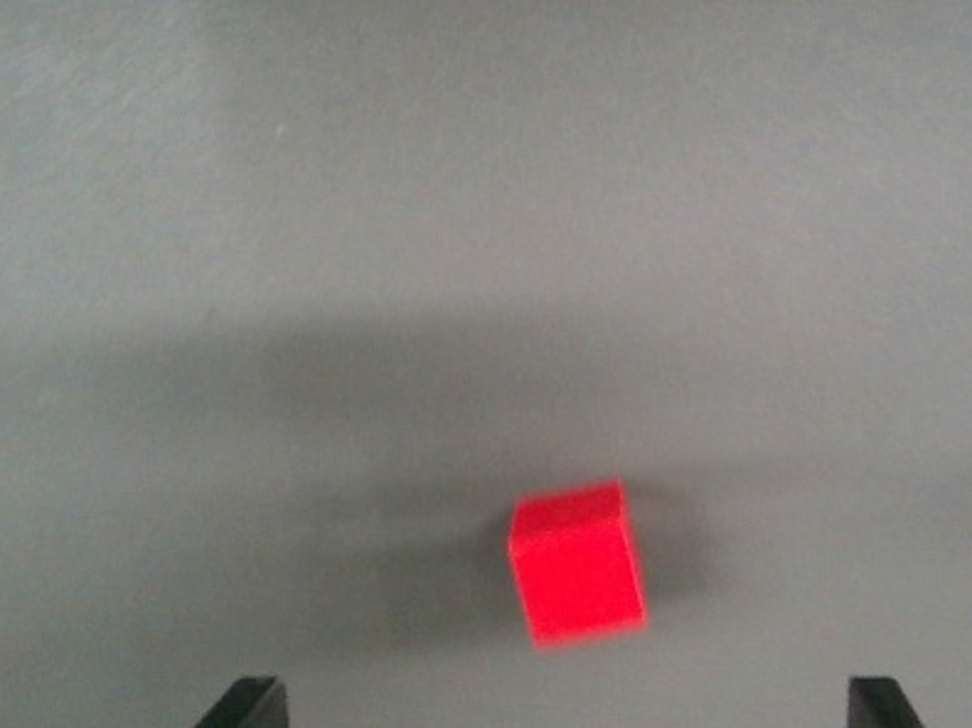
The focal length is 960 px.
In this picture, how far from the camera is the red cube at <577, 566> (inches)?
Roughly 10.8in.

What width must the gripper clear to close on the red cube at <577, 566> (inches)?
Roughly 1.4in.

